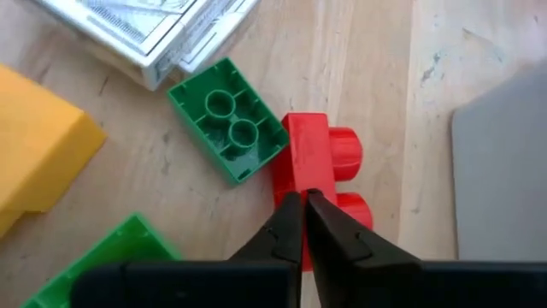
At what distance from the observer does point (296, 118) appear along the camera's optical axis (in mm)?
100

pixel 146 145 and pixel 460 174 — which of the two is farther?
pixel 460 174

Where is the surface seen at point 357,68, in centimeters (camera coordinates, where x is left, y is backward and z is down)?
(-4.0, -13.4, -4.3)

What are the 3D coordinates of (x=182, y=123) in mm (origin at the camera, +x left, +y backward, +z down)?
(36, -106, -12)

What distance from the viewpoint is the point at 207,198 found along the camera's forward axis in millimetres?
105

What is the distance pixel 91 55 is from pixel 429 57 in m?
0.160

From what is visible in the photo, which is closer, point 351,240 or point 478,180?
point 351,240

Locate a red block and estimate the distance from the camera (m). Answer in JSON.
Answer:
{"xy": [329, 158], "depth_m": 0.102}

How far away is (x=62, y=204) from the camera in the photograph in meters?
0.092

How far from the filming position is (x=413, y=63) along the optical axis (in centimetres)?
14.6

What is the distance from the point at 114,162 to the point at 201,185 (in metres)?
0.031

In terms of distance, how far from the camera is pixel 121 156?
9.8 cm

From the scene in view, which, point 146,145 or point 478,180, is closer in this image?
point 146,145

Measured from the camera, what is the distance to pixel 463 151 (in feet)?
0.490

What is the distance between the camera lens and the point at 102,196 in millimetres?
95

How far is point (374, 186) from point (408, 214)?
0.023 metres

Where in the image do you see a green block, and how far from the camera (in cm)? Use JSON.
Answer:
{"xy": [226, 128], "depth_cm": 9.9}

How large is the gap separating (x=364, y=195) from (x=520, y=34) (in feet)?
0.525

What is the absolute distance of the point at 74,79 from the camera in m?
0.097
